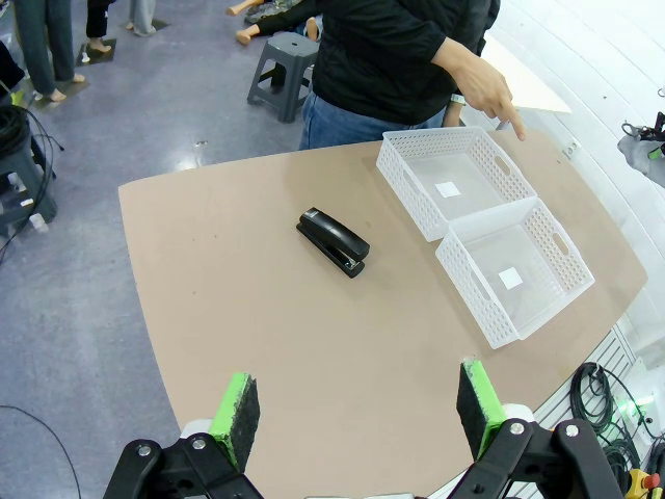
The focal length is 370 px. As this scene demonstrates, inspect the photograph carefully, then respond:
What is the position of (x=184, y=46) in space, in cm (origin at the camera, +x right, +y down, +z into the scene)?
(-114.3, -163.7, 225.5)

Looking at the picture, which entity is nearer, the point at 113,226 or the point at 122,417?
the point at 122,417

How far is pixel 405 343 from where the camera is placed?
0.530 metres

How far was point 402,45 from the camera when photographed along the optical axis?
527mm

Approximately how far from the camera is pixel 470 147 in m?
0.796

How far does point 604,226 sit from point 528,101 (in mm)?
538

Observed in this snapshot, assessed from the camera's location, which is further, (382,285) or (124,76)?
(124,76)

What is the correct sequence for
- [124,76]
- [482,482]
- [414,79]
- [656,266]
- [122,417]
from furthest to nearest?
1. [124,76]
2. [656,266]
3. [122,417]
4. [414,79]
5. [482,482]

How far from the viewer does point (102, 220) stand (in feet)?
4.800

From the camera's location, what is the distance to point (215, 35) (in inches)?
95.13

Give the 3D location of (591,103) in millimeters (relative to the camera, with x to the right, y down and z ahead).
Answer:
(1318, -865, 1513)

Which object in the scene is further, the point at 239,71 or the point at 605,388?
the point at 239,71

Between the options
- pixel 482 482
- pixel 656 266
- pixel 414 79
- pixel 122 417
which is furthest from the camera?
pixel 656 266

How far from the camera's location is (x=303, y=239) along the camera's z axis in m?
0.571

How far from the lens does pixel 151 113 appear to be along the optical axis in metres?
1.846

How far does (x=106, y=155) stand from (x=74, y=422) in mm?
1321

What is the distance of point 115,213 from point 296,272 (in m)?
1.385

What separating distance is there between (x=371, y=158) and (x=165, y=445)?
3.760 ft

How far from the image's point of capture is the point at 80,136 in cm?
164.3

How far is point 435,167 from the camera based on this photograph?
2.461 ft

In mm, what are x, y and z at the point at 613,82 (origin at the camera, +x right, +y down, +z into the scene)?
(1363, -927, 1342)

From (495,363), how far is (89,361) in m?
1.355

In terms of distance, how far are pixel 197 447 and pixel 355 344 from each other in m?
0.418
